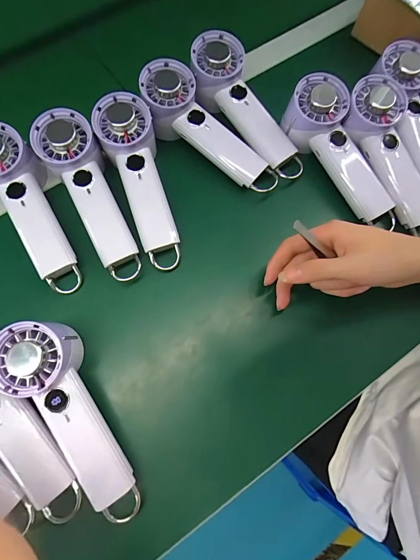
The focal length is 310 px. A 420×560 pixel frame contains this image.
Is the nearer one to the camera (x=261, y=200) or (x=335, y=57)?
(x=261, y=200)

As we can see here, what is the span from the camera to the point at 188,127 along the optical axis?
1.178ft

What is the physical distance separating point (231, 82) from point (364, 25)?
0.312 m

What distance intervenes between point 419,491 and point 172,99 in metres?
0.447

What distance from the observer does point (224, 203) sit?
37.3 centimetres

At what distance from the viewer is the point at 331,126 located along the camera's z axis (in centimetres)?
34.9

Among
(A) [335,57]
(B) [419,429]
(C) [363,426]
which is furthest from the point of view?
(A) [335,57]

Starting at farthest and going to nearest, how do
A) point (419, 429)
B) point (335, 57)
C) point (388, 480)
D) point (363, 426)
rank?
point (335, 57) → point (363, 426) → point (388, 480) → point (419, 429)

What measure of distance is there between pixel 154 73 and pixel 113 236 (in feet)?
0.636

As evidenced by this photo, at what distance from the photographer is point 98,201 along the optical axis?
13.17 inches

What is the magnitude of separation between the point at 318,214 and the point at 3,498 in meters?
0.429

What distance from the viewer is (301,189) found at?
0.384 meters

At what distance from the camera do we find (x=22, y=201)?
33.0 centimetres

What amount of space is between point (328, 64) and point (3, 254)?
22.73 inches

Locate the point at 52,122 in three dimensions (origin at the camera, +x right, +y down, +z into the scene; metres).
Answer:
(-0.170, -0.170, 0.332)

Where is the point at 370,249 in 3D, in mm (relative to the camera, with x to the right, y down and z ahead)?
(141, -27, 271)

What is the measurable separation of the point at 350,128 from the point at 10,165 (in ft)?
1.262

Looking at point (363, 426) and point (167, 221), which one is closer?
point (167, 221)

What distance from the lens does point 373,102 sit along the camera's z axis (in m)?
0.350

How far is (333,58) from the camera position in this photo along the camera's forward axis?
52.1 cm

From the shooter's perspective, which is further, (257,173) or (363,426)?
(363,426)

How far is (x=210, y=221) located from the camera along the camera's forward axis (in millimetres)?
372

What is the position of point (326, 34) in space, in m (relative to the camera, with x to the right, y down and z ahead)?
(0.183, -0.386, 0.483)
